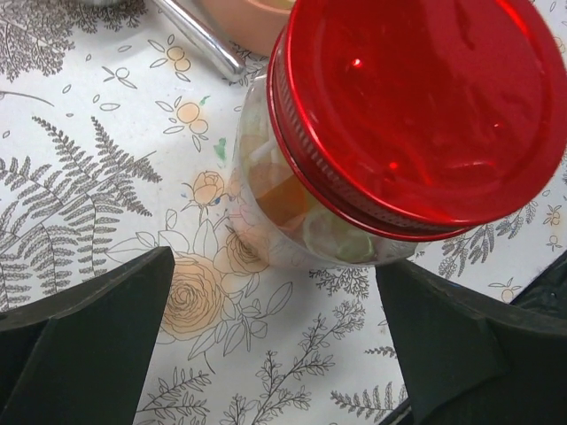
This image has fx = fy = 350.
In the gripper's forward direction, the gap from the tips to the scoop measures 10.3 cm.
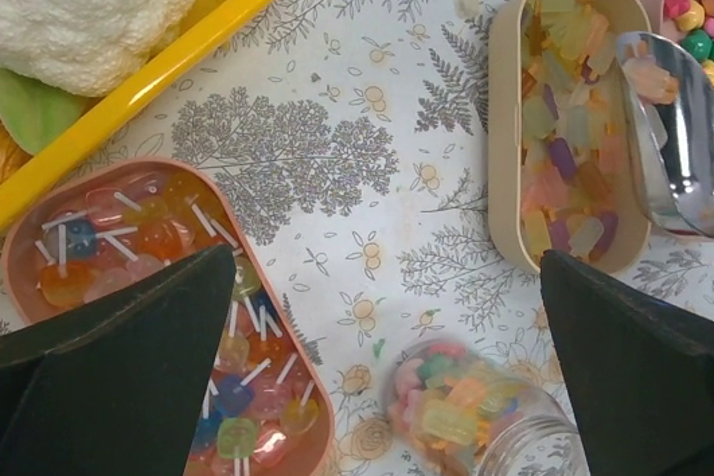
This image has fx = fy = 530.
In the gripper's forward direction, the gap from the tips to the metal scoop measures 9.1 cm.
